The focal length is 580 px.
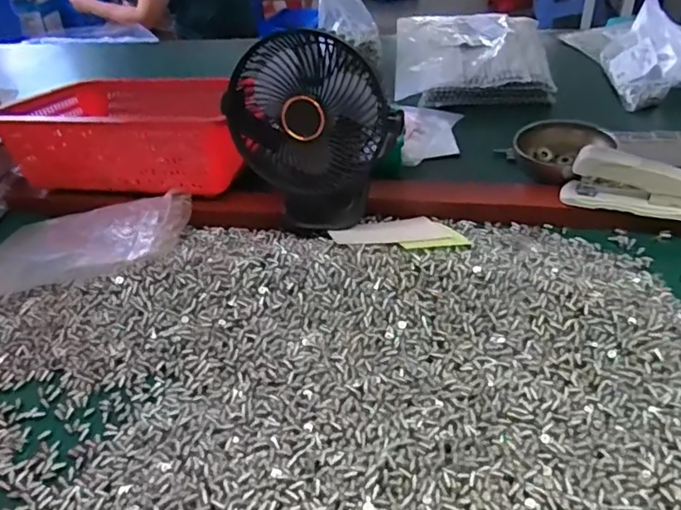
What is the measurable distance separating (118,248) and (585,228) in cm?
46.0

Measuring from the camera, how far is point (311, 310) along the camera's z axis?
0.488 metres

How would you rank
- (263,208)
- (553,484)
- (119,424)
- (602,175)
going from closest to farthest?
(553,484) < (119,424) < (602,175) < (263,208)

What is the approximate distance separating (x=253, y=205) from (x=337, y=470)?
1.127ft

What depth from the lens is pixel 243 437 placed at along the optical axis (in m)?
0.416

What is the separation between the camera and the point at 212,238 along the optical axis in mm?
630

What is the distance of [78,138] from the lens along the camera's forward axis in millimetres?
748

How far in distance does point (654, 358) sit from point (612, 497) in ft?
0.400

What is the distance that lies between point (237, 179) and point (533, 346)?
35.9 centimetres

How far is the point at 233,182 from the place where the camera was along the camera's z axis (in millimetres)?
641

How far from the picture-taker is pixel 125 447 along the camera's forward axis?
42.2 centimetres

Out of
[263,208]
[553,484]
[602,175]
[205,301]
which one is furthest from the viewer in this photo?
[263,208]

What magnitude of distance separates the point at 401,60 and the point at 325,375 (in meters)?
0.623

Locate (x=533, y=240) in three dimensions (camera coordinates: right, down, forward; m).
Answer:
(0.188, -0.014, 0.568)

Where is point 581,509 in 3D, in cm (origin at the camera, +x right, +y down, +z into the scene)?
(14.9, 15.8, 36.0)

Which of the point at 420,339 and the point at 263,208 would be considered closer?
the point at 420,339

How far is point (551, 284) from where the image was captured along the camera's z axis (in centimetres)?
48.0

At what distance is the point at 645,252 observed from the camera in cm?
55.4

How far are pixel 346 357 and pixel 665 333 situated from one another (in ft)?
0.827

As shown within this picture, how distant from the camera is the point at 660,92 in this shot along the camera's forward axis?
78.6 cm

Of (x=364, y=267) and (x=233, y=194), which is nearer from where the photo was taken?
(x=364, y=267)

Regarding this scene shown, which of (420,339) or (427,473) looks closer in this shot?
(427,473)

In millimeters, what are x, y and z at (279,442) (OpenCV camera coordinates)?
(-42, 131, 406)
